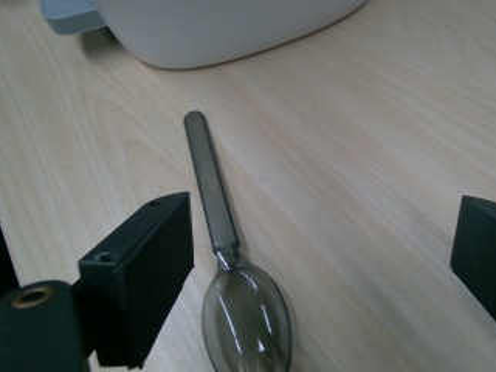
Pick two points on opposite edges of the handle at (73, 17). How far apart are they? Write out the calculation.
Physical size ≈ 3.0 cm
Opposite edges: (44, 17), (99, 17)
Apparent size = 99 - 44 = 55 px
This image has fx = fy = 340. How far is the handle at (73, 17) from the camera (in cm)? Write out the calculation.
Distance = focal length · physical size / apparent size = 340 · 3.0 / 55 = 18.5 cm
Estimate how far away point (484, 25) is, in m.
0.196
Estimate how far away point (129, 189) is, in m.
0.160
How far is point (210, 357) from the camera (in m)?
0.118
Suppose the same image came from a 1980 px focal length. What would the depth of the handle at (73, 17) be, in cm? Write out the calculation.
Distance = focal length · physical size / apparent size = 1980 · 3.0 / 55 = 108.0 cm
